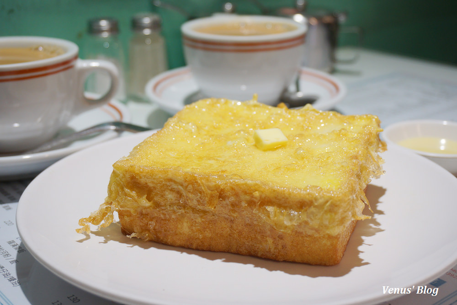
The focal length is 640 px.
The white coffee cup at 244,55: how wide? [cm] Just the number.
8.5
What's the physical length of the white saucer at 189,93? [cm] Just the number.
15.8
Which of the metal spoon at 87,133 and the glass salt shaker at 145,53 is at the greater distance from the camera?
glass salt shaker
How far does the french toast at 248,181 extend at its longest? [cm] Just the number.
14.9
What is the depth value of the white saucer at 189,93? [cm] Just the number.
51.1
